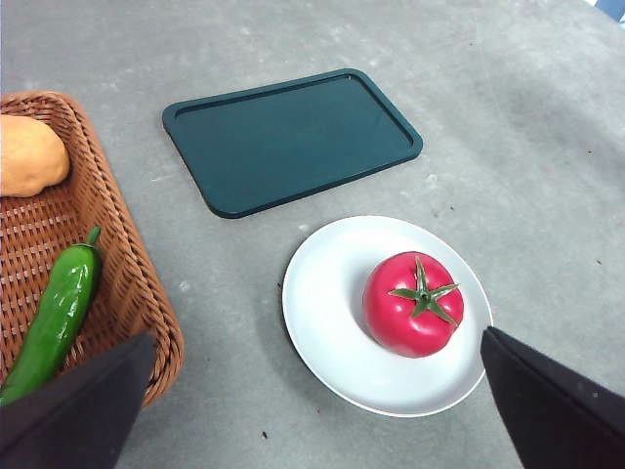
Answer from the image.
Holding the gripper still, which way must the tomato @ (413, 307) be shifted, left or right as the camera sees it, to end up at the gripper?
Answer: left
To carry the tomato @ (413, 307) over to the green pepper @ (63, 302), should the arm head toward the right side of the frame?
Answer: no
Panning which way, left or right, would be sensible if you want the basket @ (42, 224) centred in the shot?
Answer: left
Suppose someone nudged the green pepper @ (63, 302) farther from the gripper. In the camera's view, would it shift left or right?
Answer: left
